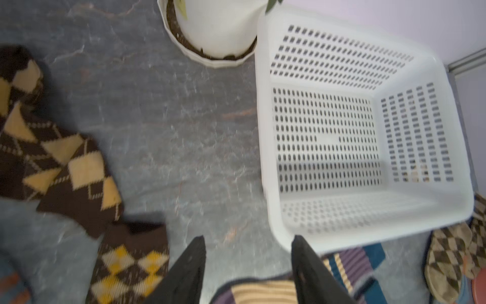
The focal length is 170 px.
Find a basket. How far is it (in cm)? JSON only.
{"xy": [363, 156], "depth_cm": 34.0}
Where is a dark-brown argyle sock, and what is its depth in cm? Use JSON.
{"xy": [132, 262], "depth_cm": 20.2}
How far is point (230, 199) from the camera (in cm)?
25.5
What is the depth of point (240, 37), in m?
0.245
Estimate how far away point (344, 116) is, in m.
0.342
